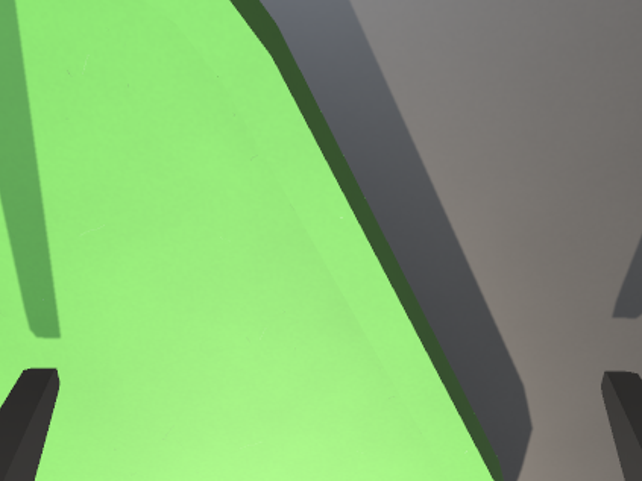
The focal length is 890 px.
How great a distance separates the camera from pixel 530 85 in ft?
0.407

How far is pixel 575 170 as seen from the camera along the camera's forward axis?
0.433 ft

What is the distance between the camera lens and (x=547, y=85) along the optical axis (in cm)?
12.4

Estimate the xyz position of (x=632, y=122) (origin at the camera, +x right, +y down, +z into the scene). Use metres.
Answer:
(0.044, -0.017, 0.127)

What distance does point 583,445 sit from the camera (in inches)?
6.58

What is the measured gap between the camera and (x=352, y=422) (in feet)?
0.527

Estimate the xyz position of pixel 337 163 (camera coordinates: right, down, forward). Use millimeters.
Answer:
(2, -11, 126)

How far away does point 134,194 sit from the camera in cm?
13.3

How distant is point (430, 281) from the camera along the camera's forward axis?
145mm

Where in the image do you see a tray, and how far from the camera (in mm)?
[43, 234], 137 mm

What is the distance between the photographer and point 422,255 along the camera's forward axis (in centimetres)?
14.2
